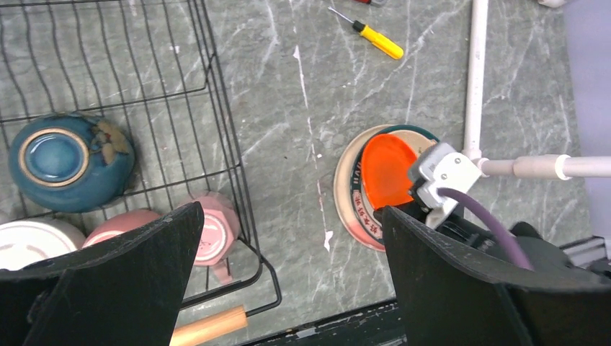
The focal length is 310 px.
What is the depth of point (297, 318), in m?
0.478
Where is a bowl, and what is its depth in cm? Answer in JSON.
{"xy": [70, 154], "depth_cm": 32.1}
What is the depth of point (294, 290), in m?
0.477
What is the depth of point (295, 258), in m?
0.479
